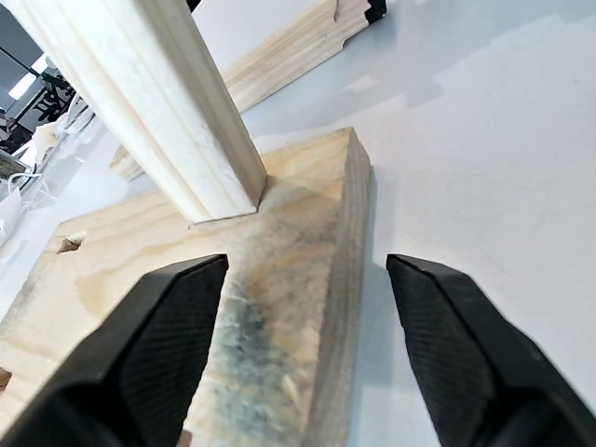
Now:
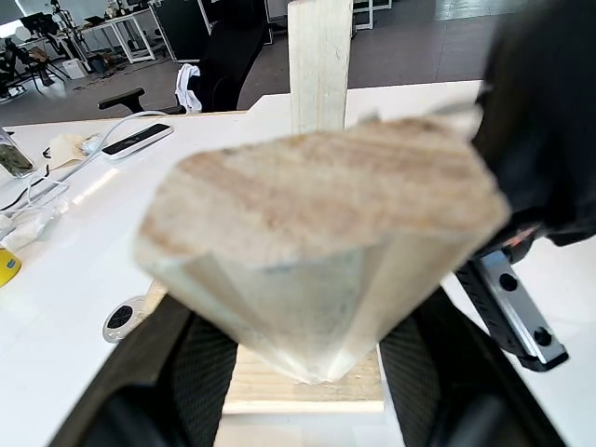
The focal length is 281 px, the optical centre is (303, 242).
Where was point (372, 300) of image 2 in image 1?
moved
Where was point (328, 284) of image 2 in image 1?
moved
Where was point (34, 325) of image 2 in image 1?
out of view
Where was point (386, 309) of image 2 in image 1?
moved
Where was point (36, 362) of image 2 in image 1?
out of view
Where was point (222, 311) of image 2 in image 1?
moved
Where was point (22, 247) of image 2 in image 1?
out of view
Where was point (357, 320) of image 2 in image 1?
moved
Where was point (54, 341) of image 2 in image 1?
out of view
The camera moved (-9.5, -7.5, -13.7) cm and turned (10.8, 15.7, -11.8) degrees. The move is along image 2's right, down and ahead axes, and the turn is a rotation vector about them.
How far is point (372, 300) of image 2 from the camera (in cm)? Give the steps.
In image 1: it moved, so can't triangulate
Depth: about 5.7 cm
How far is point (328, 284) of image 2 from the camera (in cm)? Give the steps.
In image 1: it moved, so can't triangulate
Depth: about 5.2 cm
